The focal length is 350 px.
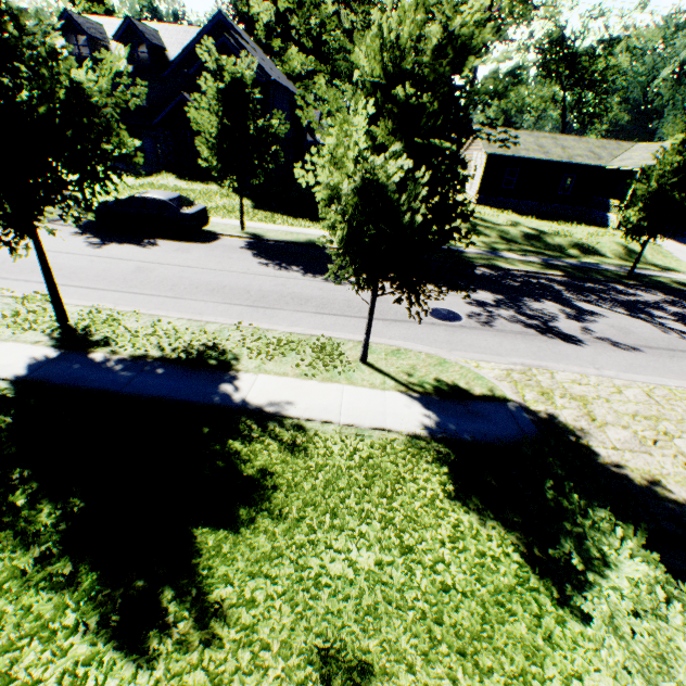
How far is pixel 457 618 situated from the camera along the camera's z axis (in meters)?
3.41

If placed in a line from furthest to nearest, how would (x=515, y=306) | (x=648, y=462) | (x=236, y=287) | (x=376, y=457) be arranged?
(x=515, y=306) → (x=236, y=287) → (x=648, y=462) → (x=376, y=457)

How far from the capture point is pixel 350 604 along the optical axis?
11.5 feet

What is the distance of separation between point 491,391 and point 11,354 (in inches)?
385

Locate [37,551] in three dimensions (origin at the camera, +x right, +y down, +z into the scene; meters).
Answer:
(-3.23, 2.21, 3.67)

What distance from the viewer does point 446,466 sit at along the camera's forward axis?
5.36m

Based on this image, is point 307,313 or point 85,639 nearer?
point 85,639

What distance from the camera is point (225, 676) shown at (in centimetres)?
283

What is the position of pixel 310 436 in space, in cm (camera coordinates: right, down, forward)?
(-53, 155, 572)

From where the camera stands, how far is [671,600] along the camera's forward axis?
11.3 feet

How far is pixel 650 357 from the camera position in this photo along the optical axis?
9.78 m

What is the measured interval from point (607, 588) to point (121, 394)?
741cm

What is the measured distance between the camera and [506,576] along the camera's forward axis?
3.93 metres

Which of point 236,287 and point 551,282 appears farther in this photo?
point 551,282

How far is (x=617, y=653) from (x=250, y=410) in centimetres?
546

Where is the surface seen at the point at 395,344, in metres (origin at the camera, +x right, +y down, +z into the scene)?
(1.33, 0.04, 8.79)

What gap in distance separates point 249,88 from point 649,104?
104 m

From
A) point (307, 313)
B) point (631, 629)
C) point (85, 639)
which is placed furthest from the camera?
point (307, 313)

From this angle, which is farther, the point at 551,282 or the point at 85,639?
the point at 551,282

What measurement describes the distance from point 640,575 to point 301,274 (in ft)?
38.4

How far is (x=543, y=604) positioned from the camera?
3.71 m

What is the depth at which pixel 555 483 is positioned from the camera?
4.94 meters

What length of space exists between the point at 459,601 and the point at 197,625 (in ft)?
8.39
